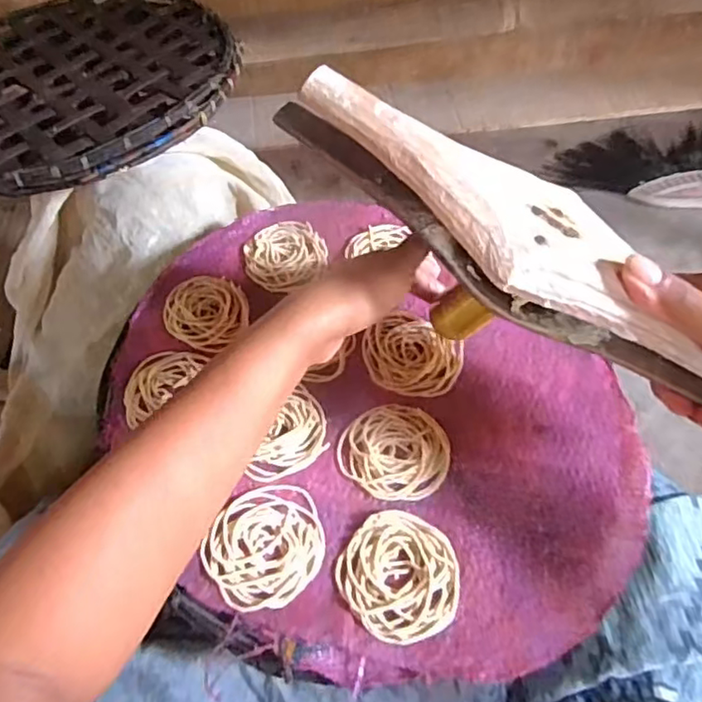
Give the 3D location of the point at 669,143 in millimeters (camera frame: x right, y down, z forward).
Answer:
(572, -388, 1165)

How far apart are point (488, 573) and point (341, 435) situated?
118 mm

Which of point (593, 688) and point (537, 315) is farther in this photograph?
point (593, 688)

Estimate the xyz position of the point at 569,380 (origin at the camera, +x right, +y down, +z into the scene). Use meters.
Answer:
(0.148, 0.015, 0.464)

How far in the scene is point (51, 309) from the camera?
64.1 centimetres

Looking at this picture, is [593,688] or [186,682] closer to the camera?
[186,682]

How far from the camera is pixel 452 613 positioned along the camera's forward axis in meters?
0.384

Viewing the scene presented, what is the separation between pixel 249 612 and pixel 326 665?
0.049 m

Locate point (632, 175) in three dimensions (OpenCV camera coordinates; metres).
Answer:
(0.477, -0.312, 1.101)

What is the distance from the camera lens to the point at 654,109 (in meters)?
0.722

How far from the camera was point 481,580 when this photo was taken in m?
0.396

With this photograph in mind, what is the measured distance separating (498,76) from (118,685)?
108.7 centimetres

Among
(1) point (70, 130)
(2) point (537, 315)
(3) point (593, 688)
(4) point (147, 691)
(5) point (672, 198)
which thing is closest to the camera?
(2) point (537, 315)

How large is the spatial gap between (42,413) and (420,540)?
0.436 metres

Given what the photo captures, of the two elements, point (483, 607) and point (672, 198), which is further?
point (672, 198)

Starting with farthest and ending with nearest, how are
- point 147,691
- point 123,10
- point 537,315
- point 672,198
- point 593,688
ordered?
point 672,198 > point 123,10 > point 593,688 > point 147,691 > point 537,315

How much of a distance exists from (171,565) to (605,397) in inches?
11.77

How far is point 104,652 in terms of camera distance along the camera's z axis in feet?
0.963

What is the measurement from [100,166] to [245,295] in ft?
0.574

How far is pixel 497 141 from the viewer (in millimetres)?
1192

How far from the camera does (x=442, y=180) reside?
0.320 m

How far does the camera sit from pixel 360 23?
0.739m

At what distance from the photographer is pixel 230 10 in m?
0.975
